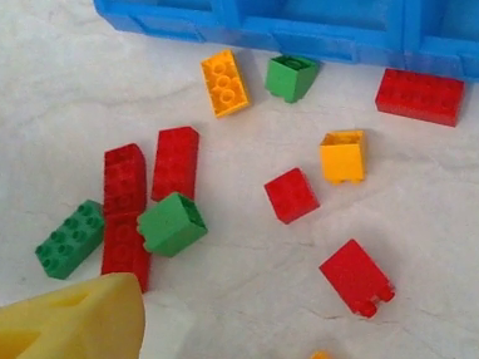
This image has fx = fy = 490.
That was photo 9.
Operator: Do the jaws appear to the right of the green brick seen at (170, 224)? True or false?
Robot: true
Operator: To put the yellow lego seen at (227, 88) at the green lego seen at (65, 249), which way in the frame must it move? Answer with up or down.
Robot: down
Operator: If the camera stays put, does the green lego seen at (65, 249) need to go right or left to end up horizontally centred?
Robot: right
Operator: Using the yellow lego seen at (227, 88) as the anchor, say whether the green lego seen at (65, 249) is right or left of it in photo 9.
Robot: left
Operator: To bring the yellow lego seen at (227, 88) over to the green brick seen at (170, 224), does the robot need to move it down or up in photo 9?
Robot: down
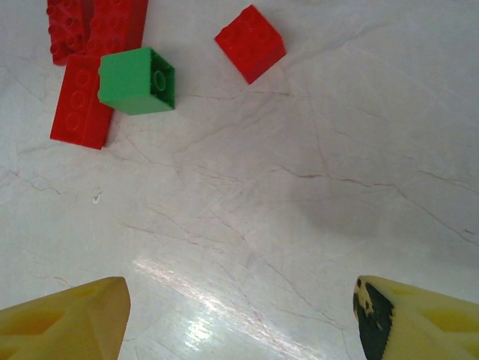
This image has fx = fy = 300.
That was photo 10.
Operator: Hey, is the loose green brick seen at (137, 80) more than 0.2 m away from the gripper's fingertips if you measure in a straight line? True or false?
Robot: false
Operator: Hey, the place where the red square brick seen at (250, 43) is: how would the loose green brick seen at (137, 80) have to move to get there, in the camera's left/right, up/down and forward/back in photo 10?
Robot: right: 0.071 m, up: 0.020 m and back: 0.008 m
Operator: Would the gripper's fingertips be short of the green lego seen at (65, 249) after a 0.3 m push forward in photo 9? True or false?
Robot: false
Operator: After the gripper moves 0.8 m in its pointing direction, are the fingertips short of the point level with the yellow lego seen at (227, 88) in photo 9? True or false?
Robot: false
